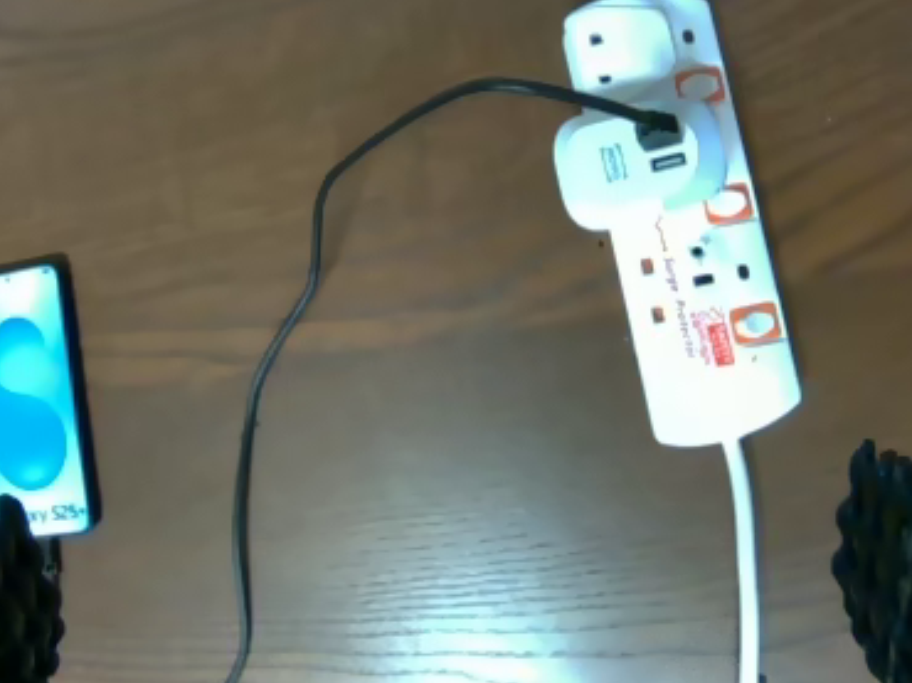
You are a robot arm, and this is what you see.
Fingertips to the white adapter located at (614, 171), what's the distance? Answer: 26.3cm.
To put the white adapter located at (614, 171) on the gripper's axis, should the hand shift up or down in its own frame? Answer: Down.
